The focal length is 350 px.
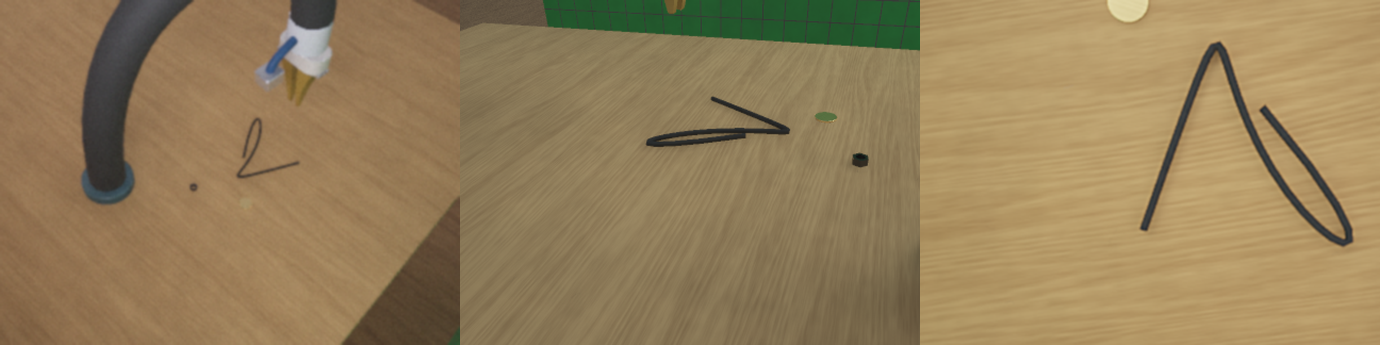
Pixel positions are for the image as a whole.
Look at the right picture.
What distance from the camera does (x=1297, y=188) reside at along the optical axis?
200mm

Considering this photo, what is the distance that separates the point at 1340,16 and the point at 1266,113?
2.77 inches

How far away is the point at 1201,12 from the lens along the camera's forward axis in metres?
0.198

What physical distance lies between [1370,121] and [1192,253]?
0.133 meters

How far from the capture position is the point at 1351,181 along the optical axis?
193 mm

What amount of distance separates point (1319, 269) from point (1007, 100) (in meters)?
0.213

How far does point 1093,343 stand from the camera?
0.236m

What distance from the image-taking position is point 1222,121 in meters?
0.203

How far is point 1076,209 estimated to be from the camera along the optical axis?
0.227 meters

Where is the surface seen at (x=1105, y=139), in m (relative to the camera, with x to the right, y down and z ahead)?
(-0.025, -0.020, 0.218)

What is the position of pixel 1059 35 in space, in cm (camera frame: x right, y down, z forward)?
(-5.0, -7.9, 21.5)

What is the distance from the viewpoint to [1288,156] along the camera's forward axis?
198 millimetres

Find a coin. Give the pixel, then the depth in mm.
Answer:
(1127, 0), 203 mm

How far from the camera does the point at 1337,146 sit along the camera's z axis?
0.630ft
